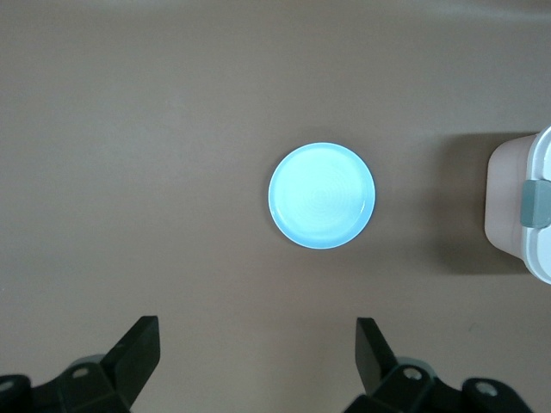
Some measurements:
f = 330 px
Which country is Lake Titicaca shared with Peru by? Bolivia
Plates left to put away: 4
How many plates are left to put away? 4 plates
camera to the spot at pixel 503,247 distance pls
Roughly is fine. approximately 562 mm
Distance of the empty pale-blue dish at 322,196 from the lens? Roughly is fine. approximately 595 mm
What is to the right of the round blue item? A pale container with a clip is to the right of it.
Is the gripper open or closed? The gripper is open.
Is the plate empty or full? Empty
